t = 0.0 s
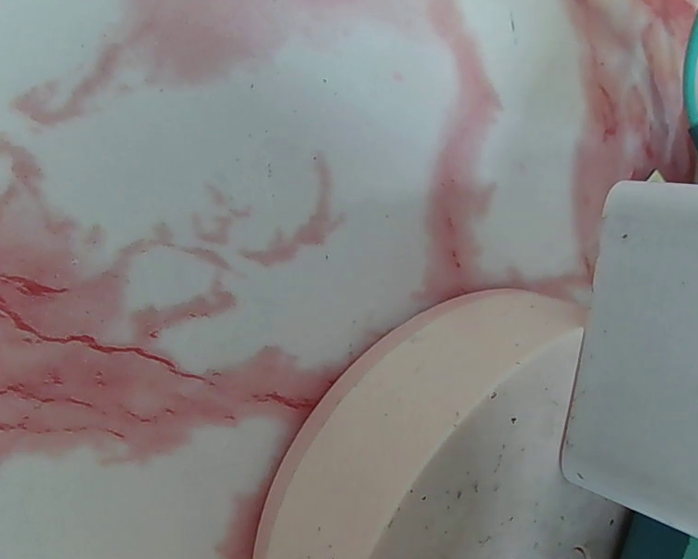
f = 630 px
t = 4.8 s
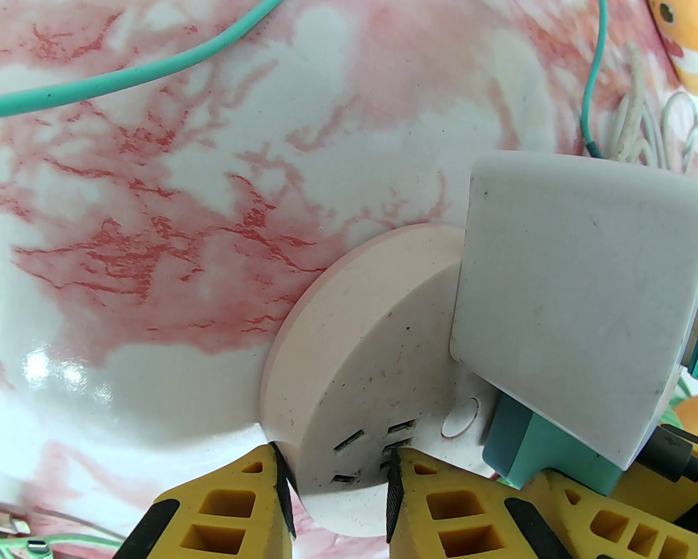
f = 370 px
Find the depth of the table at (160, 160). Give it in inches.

The table at (160, 160) is at a depth of 2.7 inches.

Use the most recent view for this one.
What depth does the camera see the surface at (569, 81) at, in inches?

In camera coordinates, the surface at (569, 81) has a depth of 4.8 inches.

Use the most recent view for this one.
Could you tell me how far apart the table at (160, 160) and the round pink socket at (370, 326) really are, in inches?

The distance of the table at (160, 160) from the round pink socket at (370, 326) is about 2.2 inches.

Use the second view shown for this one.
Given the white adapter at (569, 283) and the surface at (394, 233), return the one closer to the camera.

Checking the white adapter at (569, 283) against the surface at (394, 233), the one with less depth is the white adapter at (569, 283).

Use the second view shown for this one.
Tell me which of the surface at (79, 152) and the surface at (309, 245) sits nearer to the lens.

When the surface at (79, 152) and the surface at (309, 245) are compared by distance to the camera, the closer is the surface at (79, 152).

